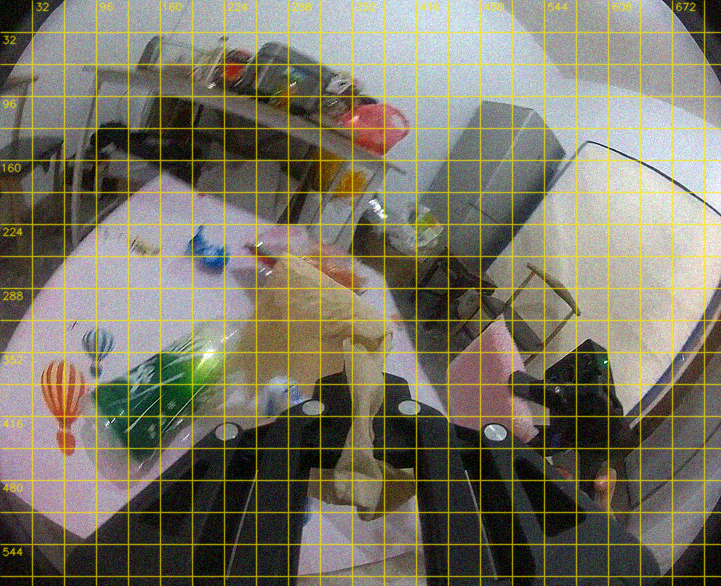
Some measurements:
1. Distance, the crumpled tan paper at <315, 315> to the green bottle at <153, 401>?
152 mm.
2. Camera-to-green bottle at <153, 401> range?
149 mm.
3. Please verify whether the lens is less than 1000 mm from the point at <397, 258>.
No.
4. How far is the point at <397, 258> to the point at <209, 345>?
1491 mm.
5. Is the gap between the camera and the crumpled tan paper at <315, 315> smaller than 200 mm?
Yes.
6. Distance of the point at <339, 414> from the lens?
81 mm.
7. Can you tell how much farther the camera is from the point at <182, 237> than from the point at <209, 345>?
191 mm.
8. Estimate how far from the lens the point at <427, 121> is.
1945 mm.
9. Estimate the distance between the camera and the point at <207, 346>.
208 mm.
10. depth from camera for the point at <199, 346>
205 mm.
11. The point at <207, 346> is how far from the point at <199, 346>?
7 mm.
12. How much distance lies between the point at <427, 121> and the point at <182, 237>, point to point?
2189 mm.
